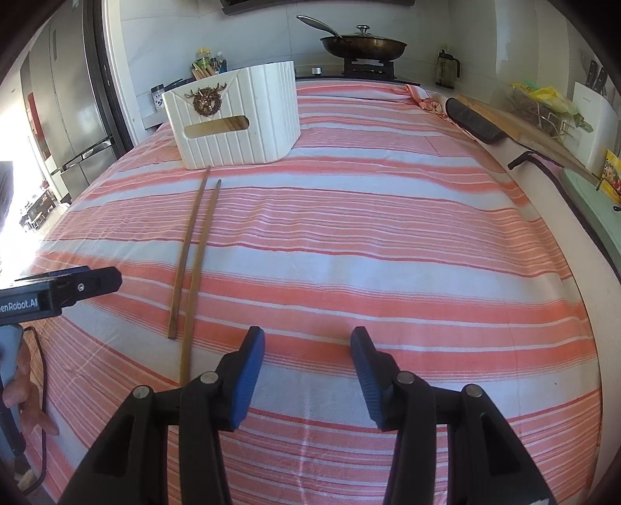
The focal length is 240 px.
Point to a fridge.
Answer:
(74,105)

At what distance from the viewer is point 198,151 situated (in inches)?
10.38

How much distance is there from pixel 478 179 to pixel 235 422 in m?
0.310

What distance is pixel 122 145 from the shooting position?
0.650 metres

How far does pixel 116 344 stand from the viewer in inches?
4.92

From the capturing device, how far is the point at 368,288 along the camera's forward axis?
14.5 cm

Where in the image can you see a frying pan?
[363,45]

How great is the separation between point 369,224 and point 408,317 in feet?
0.275

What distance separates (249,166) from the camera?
0.268m

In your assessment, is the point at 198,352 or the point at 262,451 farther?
the point at 198,352

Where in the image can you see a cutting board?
(505, 124)

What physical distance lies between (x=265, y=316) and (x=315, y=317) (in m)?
0.030

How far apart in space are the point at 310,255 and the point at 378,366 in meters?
0.098

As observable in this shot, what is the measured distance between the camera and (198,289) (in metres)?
0.153

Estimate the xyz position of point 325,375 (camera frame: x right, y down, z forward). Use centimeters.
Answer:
(0.9, 5.4, 11.3)

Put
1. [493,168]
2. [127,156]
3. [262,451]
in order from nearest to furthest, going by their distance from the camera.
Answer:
[262,451]
[493,168]
[127,156]

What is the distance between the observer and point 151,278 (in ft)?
0.531

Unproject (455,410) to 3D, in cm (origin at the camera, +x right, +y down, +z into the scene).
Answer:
(5.2, 4.9, 6.0)

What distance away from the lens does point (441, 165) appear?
238 mm

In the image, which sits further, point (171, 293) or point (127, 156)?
point (127, 156)

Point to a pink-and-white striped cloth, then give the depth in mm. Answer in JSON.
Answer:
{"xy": [388, 233], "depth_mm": 174}
